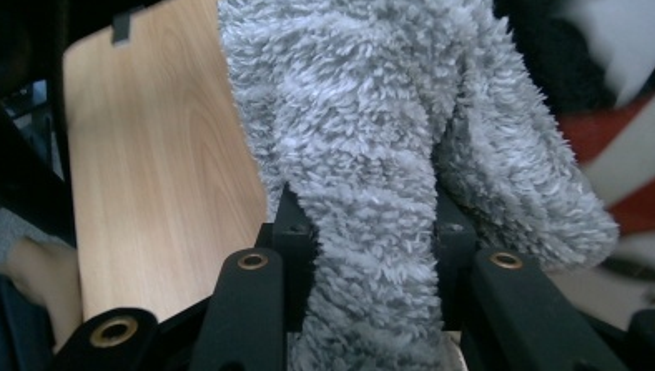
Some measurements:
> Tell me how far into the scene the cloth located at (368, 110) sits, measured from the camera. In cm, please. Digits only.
7.5
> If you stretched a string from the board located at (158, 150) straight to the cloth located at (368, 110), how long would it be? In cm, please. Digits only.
29.6
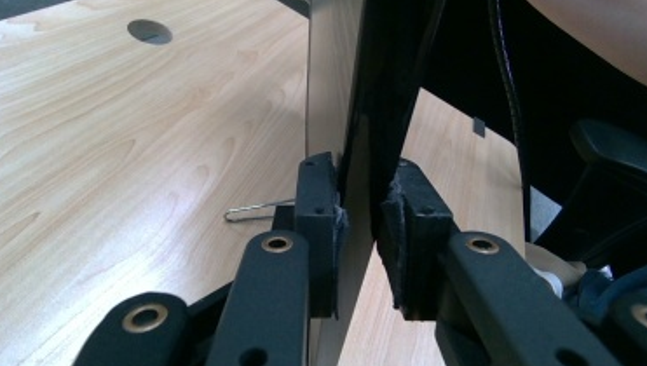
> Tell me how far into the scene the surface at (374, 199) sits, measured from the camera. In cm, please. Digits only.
9.1
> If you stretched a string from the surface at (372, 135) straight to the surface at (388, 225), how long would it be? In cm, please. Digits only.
2.1
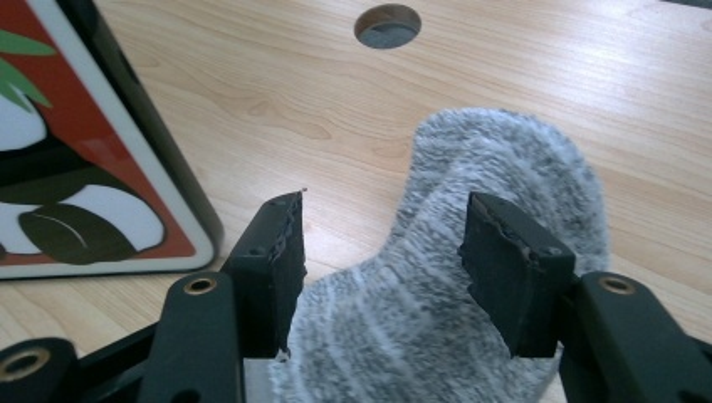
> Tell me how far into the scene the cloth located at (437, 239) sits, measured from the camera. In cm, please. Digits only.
10.9
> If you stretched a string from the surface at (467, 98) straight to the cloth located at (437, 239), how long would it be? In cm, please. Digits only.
14.6
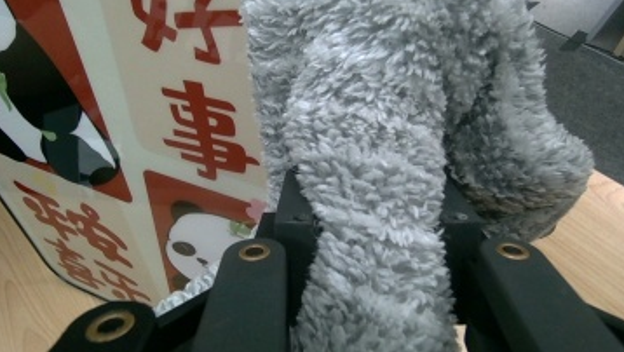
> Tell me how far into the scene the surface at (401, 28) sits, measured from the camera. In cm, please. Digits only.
7.5
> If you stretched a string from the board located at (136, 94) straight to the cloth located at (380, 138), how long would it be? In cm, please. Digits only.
13.5
